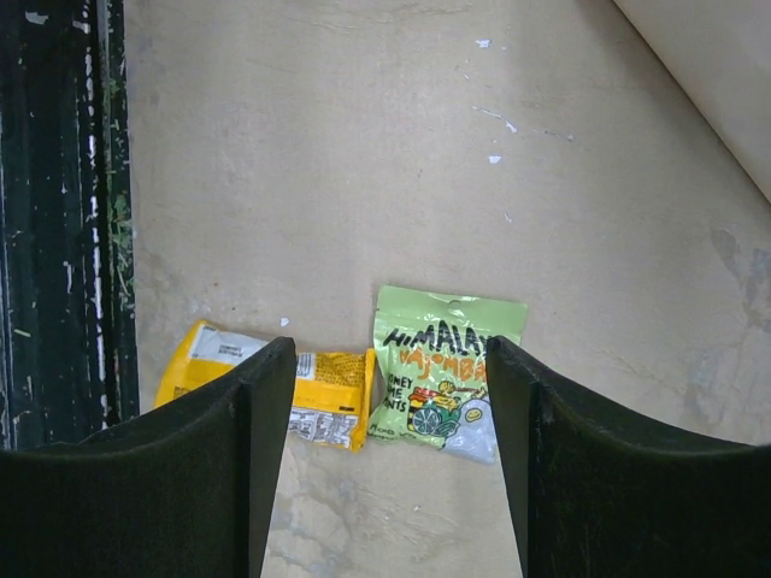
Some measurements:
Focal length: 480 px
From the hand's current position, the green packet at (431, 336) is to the right.
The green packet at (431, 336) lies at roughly 28.5 centimeters from the camera.
